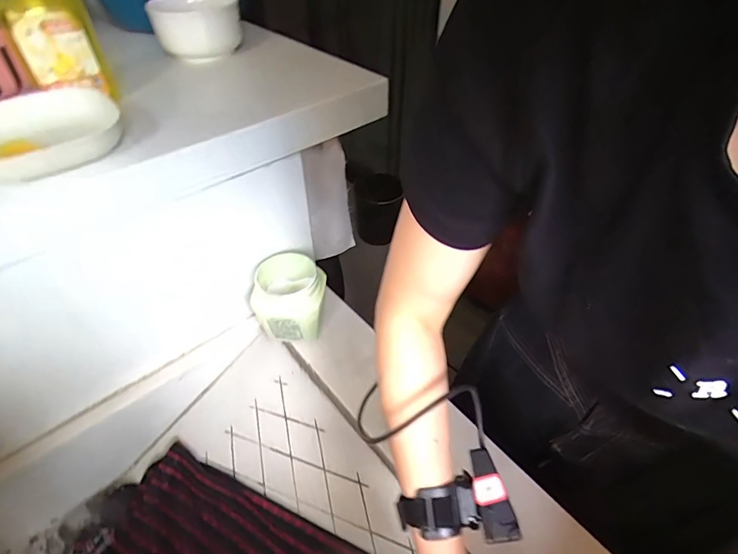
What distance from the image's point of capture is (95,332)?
0.462 m

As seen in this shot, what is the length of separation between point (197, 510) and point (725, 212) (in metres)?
0.625

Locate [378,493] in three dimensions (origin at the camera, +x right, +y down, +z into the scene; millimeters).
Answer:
(12, 256, 488)

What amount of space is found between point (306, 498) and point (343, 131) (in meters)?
0.466

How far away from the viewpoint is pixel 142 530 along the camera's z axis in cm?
54.4

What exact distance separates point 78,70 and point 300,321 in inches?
14.55

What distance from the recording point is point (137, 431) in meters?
0.609

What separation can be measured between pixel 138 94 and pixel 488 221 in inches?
21.22

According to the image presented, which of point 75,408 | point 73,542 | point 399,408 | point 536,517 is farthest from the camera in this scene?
point 73,542

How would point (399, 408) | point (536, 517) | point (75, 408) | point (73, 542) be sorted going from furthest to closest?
point (73, 542), point (75, 408), point (536, 517), point (399, 408)

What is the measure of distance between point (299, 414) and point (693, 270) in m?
0.499

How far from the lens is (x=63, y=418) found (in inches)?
19.20

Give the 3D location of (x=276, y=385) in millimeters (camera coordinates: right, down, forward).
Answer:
(-133, 156, 593)

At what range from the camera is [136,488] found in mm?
578

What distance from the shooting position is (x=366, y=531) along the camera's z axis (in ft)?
1.544

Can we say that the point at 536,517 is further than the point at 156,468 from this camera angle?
No

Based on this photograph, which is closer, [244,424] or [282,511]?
[282,511]

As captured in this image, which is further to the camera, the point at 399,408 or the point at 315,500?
the point at 315,500

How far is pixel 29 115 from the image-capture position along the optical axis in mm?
434

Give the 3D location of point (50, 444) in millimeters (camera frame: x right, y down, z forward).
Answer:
(-371, 195, 480)

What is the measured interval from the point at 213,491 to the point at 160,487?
88 millimetres

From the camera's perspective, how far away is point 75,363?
0.467 meters

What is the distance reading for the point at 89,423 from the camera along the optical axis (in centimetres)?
50.0
